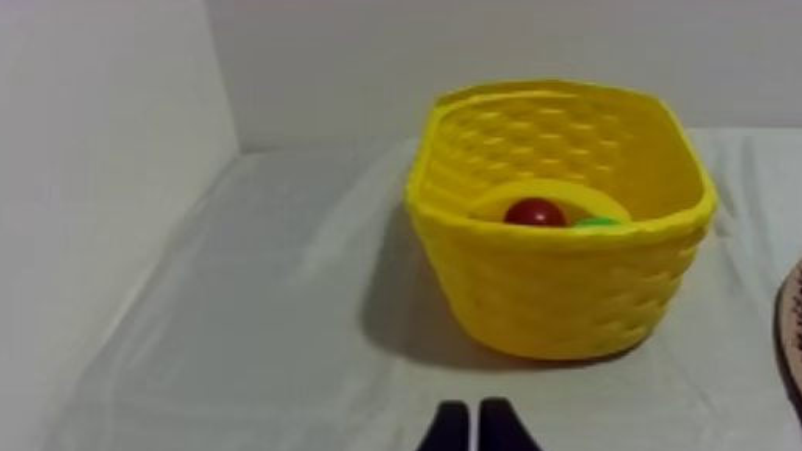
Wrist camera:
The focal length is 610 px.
What's the yellow basket at <559, 292>'s width? Answer in inches. Number only.
Answer: 6.8
Say the depth of the yellow basket at <559, 292>. Answer in inches. Number only.
Answer: 13.6
From the camera, how far is the small red fruit at <532, 206>? Answer in inches. Number only.
Answer: 18.3
What's the distance to the cloth at <278, 365> from the camera position? Answer in inches. Number only.
Answer: 16.5
